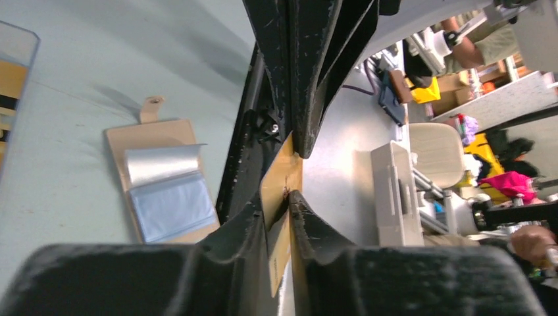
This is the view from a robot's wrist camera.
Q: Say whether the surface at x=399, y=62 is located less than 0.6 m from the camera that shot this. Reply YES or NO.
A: NO.
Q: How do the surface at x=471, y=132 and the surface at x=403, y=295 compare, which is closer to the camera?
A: surface at x=403, y=295
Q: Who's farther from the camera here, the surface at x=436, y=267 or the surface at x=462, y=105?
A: surface at x=462, y=105
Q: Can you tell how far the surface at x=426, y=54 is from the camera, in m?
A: 1.243
